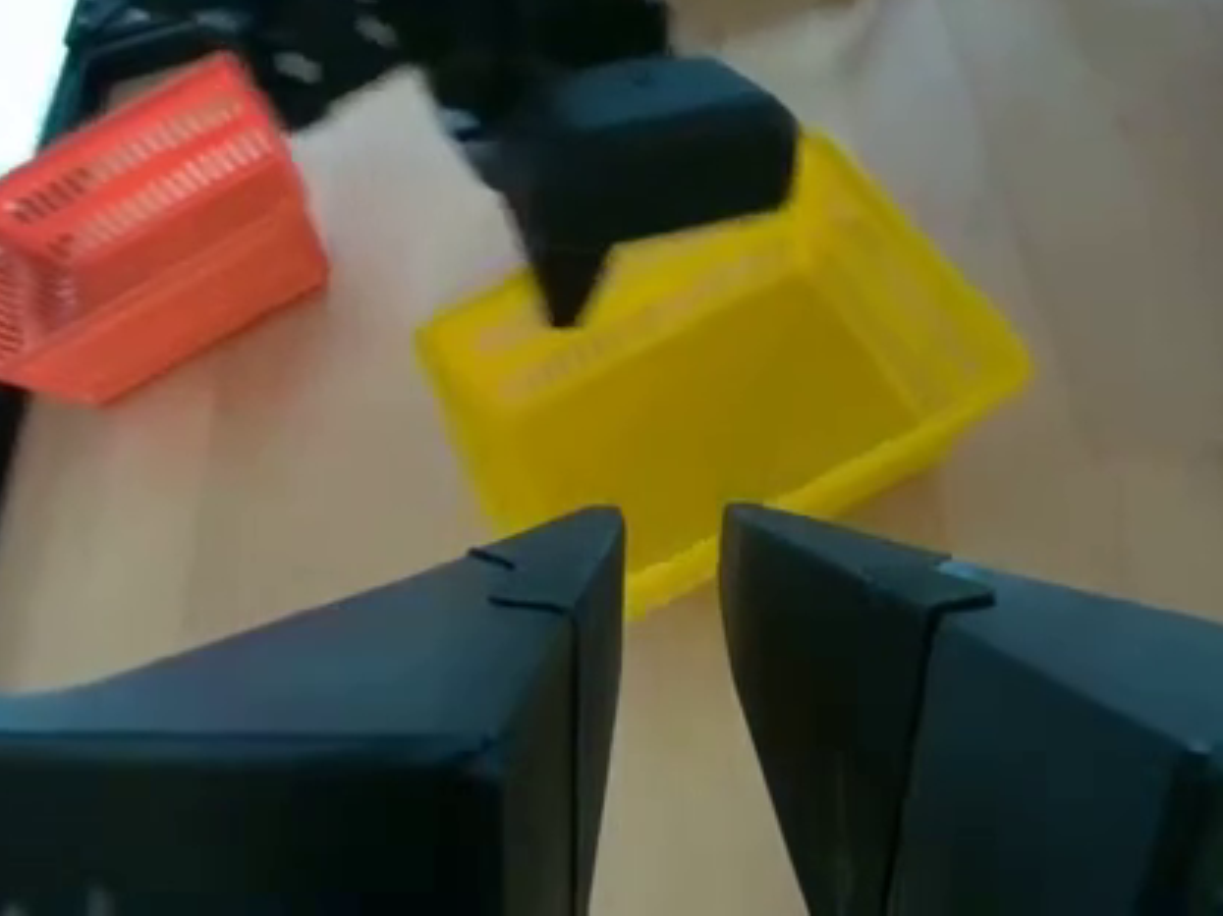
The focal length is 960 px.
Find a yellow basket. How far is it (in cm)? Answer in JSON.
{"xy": [782, 366], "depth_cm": 35.4}
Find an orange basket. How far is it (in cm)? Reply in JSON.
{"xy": [139, 240], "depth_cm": 47.5}
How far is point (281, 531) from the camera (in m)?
0.375
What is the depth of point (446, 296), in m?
0.414
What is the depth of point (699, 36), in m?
0.452
